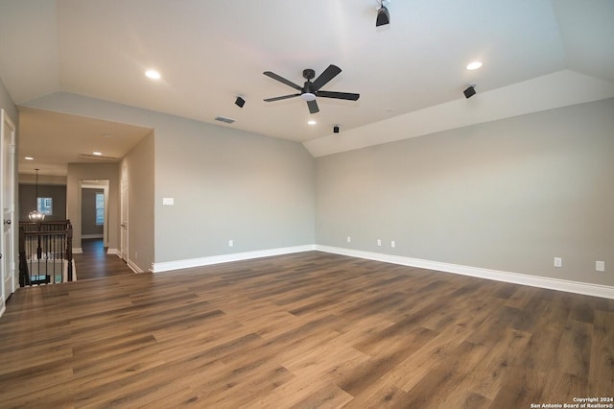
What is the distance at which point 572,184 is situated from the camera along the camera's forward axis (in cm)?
385

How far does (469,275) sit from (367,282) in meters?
1.96

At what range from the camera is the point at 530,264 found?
13.7 ft

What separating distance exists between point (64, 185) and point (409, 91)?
52.5 feet

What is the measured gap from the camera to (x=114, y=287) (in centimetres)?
399

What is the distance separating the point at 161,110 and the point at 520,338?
5972 mm

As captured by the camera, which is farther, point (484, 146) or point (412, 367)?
point (484, 146)

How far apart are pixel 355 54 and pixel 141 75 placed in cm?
276

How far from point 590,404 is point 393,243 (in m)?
4.19

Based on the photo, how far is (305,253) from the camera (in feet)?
22.6

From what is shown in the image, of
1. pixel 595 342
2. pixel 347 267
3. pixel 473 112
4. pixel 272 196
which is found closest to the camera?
pixel 595 342

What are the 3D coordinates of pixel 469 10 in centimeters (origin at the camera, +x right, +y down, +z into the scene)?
(143, -170, 233)

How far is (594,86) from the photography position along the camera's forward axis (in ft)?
11.6

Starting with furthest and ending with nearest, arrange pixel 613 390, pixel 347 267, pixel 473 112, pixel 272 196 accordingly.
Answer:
pixel 272 196 → pixel 347 267 → pixel 473 112 → pixel 613 390

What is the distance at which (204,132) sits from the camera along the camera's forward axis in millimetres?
5473

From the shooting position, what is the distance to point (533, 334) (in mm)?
2586

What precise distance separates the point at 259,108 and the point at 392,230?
3750mm

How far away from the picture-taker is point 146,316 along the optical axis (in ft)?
9.78

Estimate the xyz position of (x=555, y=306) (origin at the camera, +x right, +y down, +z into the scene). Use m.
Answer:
(3.07, 1.26, 3.28)

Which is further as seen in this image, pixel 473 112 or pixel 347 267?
pixel 347 267

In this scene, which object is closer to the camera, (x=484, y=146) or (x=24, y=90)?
(x=24, y=90)

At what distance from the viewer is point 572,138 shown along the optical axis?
386 centimetres

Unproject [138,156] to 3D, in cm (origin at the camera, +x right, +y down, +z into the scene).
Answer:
(-377, -106, 595)
